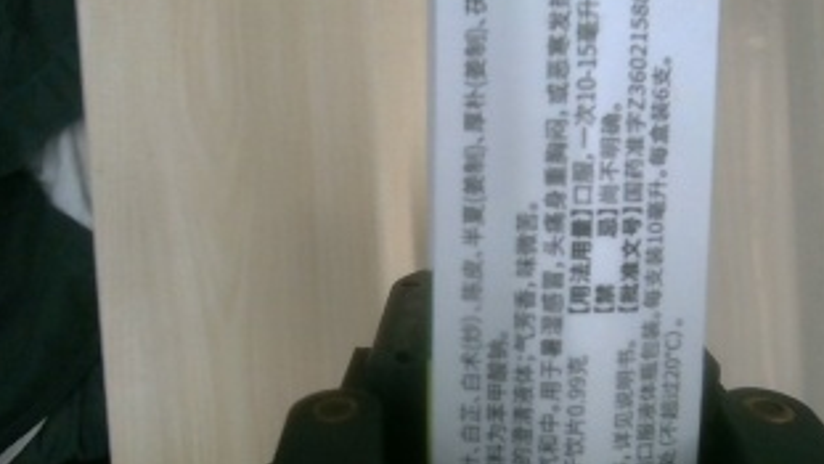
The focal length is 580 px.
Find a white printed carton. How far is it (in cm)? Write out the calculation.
Position in the image: (573, 247)
Edge pixels: (433, 274), (706, 276)
Size in pixels = sqrt((706 - 433)**2 + (276 - 274)**2) = 273 px
Physical size ~ 3.1 cm
Distance from the camera = focal length * physical size / size in pixels = 580 * 3.1 / 273 = 6.6 cm
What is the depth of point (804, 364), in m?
0.335
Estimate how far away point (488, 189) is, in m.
0.064
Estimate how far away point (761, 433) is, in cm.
6.8
